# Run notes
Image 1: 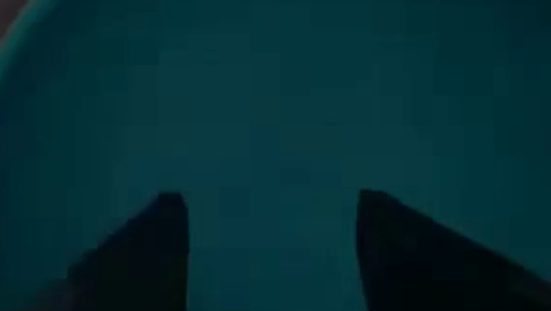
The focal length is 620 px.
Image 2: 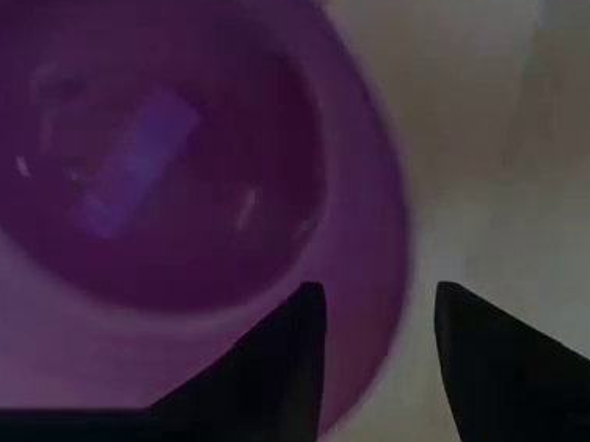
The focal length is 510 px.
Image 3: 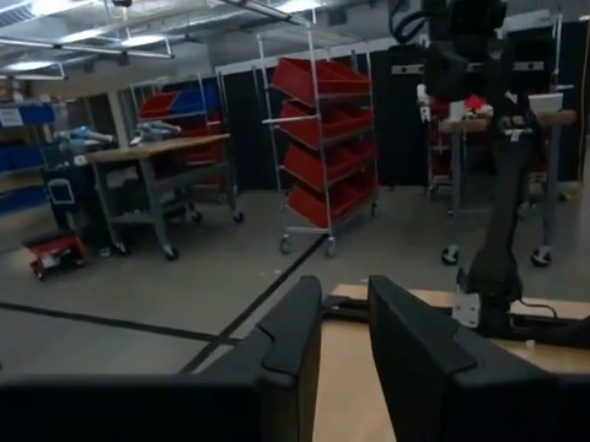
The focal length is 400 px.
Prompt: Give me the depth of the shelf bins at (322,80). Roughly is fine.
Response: around 295 cm

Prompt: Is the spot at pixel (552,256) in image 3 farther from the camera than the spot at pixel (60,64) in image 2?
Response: yes

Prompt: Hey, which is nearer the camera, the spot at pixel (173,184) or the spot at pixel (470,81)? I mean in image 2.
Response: the spot at pixel (470,81)

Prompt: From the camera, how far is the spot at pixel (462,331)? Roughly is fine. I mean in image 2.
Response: around 9 cm

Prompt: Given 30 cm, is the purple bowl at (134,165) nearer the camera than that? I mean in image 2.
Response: yes

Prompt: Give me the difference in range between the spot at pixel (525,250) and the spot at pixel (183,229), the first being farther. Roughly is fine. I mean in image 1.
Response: around 8 cm

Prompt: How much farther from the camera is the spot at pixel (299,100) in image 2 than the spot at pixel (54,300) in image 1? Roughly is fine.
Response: 5 cm

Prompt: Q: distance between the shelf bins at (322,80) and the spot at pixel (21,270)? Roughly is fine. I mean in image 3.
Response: around 327 cm

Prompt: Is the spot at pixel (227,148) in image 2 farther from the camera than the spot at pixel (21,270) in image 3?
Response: no

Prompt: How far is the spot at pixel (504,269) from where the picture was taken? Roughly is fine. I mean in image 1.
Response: around 8 cm

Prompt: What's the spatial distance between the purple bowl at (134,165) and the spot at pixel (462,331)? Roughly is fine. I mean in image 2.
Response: around 8 cm

